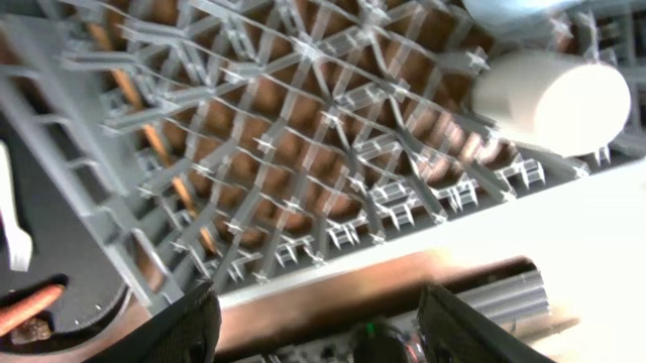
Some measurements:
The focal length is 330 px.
Query: Check: the white cup at (552, 97) lies to the left of the end effector? Yes or no?
Result: no
Query: In the wrist-mounted camera's picture, how far above or below the tool's aim does the white cup at (552, 97) appear in cm? Round it.
Result: up: 3 centimetres
